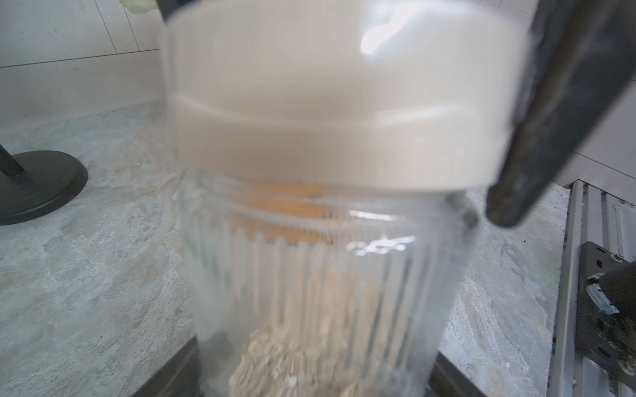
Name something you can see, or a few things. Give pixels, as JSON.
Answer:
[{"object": "small clear ribbed glass jar", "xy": [327, 275]}]

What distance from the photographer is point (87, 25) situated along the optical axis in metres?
0.353

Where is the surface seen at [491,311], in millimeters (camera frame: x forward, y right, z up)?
(250, 205, -110)

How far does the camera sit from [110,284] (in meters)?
0.217

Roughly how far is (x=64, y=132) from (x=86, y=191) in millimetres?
154

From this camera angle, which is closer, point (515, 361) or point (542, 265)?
point (515, 361)

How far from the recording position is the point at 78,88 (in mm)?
379

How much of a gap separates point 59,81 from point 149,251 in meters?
0.351

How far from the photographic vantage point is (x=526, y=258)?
1.004 ft

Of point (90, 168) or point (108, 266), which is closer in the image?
point (108, 266)

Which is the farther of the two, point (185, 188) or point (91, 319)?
point (185, 188)

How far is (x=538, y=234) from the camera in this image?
34.0 cm

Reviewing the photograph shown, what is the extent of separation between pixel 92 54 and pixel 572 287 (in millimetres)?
781

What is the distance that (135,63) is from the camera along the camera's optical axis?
0.414 m

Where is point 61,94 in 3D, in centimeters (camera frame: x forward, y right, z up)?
(36.6, -40.9, 17.6)

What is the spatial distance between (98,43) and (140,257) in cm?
37.6

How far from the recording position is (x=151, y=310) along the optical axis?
0.679 feet

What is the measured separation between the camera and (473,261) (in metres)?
0.290
